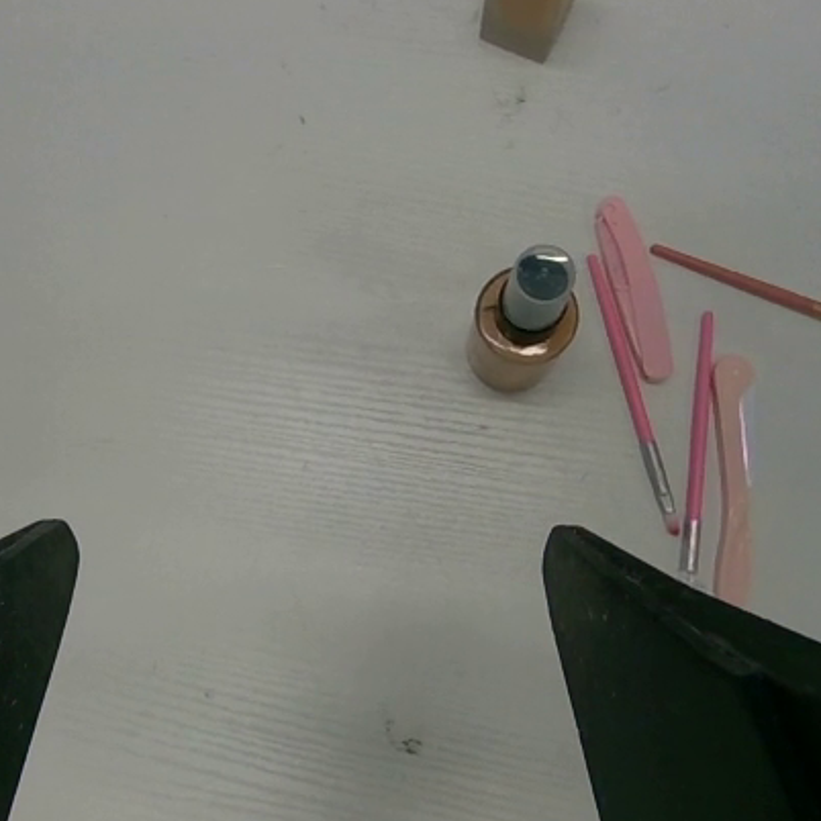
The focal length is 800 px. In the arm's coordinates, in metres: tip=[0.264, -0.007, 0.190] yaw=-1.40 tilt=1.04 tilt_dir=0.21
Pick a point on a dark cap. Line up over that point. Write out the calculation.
Dark cap: pixel (540, 282)
Where the gripper would land: (356, 559)
Error right in the picture ≈ 0.059 m
Error up in the picture ≈ 0.079 m
Picture right, in the arm's axes = (cos(yaw), sin(yaw)) = (cos(-1.40), sin(-1.40)) = (0.170, -0.985)
Picture up, in the arm's axes = (-sin(yaw), cos(yaw)) = (0.985, 0.170)
Move = error right × picture right + error up × picture up = 0.059 × (0.170, -0.985) + 0.079 × (0.985, 0.170) = (0.088, -0.045) m
Target = tip + move = (0.264, -0.007) + (0.088, -0.045) = (0.352, -0.052) m
Length of the move = √(0.088² + (-0.045)²) = 0.099 m
Lined up to begin with (within 0.02 m)? 0.099 ≥ 0.02, so no
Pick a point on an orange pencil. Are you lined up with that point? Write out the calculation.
Orange pencil: pixel (777, 295)
Where the gripper would land: (356, 559)
Error right in the picture ≈ 0.169 m
Error up in the picture ≈ 0.105 m
Picture right, in the arm's axes = (cos(yaw), sin(yaw)) = (cos(-1.40), sin(-1.40)) = (0.170, -0.985)
Picture up, in the arm's axes = (-sin(yaw), cos(yaw)) = (0.985, 0.170)
Move = error right × picture right + error up × picture up = 0.169 × (0.170, -0.985) + 0.105 × (0.985, 0.170) = (0.132, -0.149) m
Target = tip + move = (0.264, -0.007) + (0.132, -0.149) = (0.396, -0.156) m
Length of the move = √(0.132² + (-0.149)²) = 0.199 m
Lined up (within 0.02 m)? 0.199 ≥ 0.02, so no
